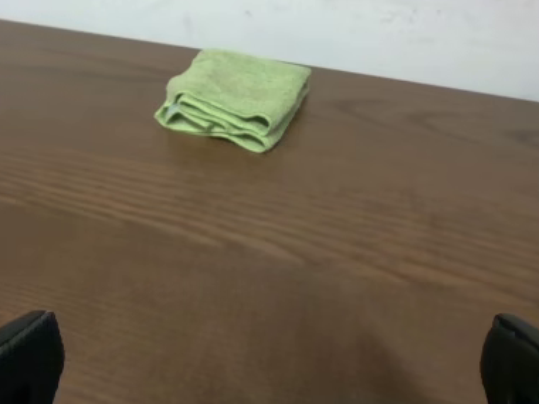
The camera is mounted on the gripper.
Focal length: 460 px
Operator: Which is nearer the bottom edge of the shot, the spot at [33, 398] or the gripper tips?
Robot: the spot at [33, 398]
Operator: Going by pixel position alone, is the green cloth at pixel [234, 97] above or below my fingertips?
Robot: above
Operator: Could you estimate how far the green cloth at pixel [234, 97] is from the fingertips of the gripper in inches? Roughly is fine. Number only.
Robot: 15
